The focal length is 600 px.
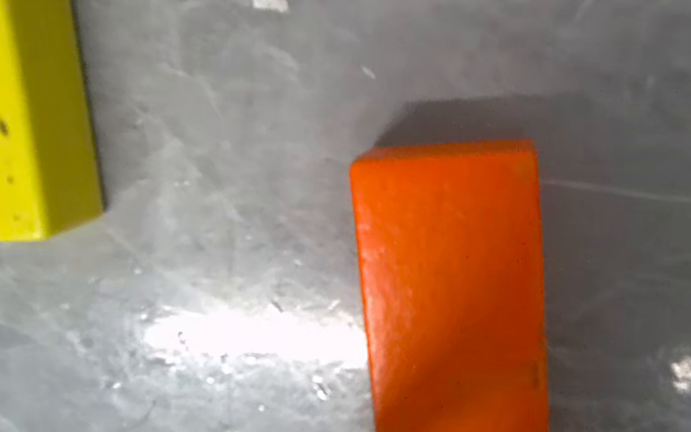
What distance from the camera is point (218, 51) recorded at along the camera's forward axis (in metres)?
0.107

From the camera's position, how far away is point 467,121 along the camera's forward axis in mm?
100

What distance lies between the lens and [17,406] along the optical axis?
0.439ft

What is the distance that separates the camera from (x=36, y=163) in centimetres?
10.4

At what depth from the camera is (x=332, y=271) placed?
0.112 meters

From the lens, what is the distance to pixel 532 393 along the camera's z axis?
3.39 inches

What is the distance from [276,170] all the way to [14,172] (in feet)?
0.128

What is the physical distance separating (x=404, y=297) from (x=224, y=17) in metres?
0.054

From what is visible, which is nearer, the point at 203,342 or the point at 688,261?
the point at 688,261

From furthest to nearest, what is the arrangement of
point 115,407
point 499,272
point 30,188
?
point 115,407, point 30,188, point 499,272

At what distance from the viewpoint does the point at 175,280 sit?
0.119 meters

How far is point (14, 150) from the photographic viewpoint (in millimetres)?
103

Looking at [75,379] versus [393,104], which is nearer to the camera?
[393,104]

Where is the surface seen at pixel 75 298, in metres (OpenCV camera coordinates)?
(-0.049, 0.014, 0.125)

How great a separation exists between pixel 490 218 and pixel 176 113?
0.059m

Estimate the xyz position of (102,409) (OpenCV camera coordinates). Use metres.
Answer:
(-0.045, 0.035, 0.130)

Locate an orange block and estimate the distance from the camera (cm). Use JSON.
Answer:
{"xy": [455, 383], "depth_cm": 8.9}
